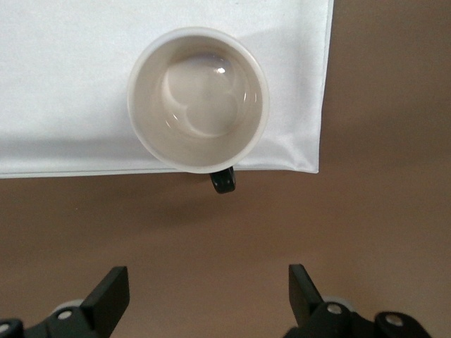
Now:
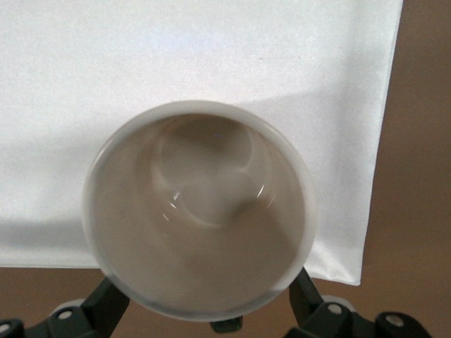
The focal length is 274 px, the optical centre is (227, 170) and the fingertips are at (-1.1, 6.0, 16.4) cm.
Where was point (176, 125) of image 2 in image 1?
[178, 58]
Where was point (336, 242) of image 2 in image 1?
[300, 141]
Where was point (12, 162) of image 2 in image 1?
[59, 96]
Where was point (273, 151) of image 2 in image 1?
[248, 73]
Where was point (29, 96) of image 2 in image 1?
[67, 43]
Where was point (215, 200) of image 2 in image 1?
[210, 113]
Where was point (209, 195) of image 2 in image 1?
[206, 109]
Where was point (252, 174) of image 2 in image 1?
[235, 95]
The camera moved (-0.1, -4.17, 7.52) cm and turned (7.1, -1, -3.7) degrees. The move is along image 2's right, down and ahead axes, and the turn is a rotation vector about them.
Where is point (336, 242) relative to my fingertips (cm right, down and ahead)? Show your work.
In image 1: (300, 141)
Lens distortion: small
With the camera's turn undone = (300, 141) rotated by (-7.1, 1, 3.7) degrees = (305, 180)
Disparity in y = 180 − 242 = -62 px
Pixels from centre = 180 − 170 = 10 px
Depth = (focal length × move down − pixels from centre × move ahead) ÷ disparity = (274 × (-4.17) − 10 × 7.52) ÷ (-62) = (-1142.58 − 75.2) ÷ (-62) = -1217.78 ÷ (-62) = 19.6 cm
Right of the camera = (x − centre x) × depth ÷ focal length = (336 − 227) × 19.6 ÷ 274 = 7.8 cm
Down from the camera = (y − centre y) × depth ÷ focal length = (242 − 170) × 19.6 ÷ 274 = 5.2 cm
Offset = (right, down, depth) − fingertips = (7.8, 5.2, 19.6) − (-1.1, 6.0, 16.4) = (8.9, -0.8, 3.2) cm
Between the fingers? no
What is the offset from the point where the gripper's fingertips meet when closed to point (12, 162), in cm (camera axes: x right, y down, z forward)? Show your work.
In image 1: (59, 96)
Lens distortion: small
With the camera's turn undone = (59, 96) rotated by (-7.1, 1, 3.7) degrees = (74, 122)
Disparity in x = 74 − 12 = 62 px
Pixels from centre = 74 − 227 = -153 px
Depth = (focal length × move right − pixels from centre × move ahead) ÷ disparity = (274 × (-0.1) − (-153) × 7.52) ÷ 62 = (-27.4 − (-1150.56)) ÷ 62 = 1123.16 ÷ 62 = 18.1 cm
Right of the camera ≈ -14.4 cm
Down from the camera ≈ -0.5 cm
Offset = (right, down, depth) − fingertips = (-14.4, -0.5, 18.1) − (-1.1, 6.0, 16.4) = (-13.3, -6.5, 1.7) cm
Between the fingers? no
